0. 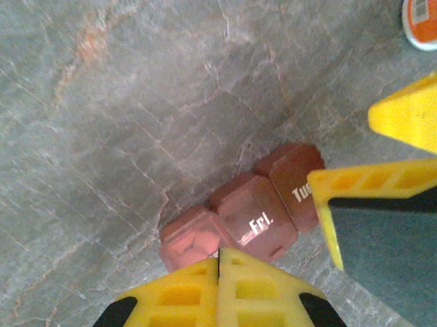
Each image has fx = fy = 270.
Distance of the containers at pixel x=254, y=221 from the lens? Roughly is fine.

12 centimetres

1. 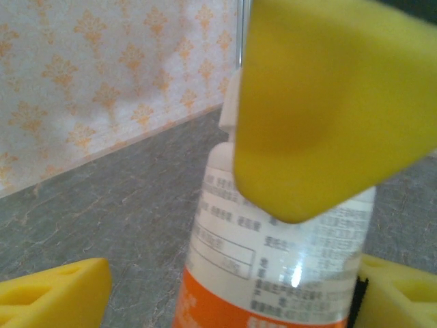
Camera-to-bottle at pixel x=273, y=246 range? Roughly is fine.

5 centimetres

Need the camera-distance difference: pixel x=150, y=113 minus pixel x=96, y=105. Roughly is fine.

10 centimetres

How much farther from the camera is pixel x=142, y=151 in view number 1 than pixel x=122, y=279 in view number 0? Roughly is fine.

42 centimetres

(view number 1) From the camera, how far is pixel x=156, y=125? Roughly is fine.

66 centimetres

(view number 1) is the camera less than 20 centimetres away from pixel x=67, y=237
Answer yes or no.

no

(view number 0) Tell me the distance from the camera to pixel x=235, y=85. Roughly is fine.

13 centimetres

